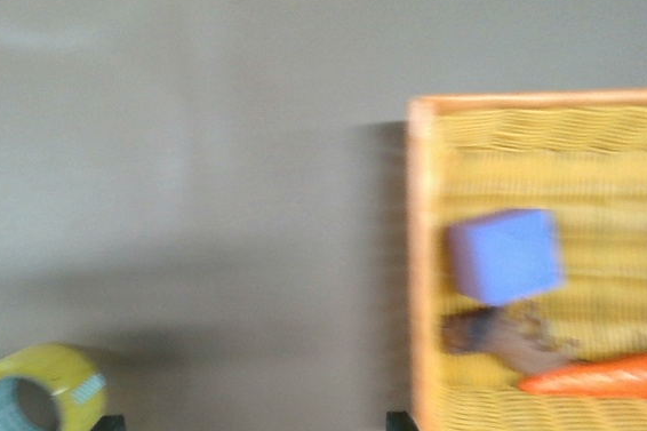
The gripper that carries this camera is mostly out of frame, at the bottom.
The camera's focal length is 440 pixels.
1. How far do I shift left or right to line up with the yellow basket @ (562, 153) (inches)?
Roughly 9.7 in to the right.
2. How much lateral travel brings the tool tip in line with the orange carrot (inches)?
Roughly 11.8 in to the right.
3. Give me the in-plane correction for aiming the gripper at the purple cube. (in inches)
Shift it 6.9 in to the right and 1.8 in up.
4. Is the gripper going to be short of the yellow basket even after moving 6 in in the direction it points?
yep
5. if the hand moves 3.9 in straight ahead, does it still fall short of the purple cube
yep
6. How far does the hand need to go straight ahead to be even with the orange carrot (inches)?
The orange carrot: 7.9 in.
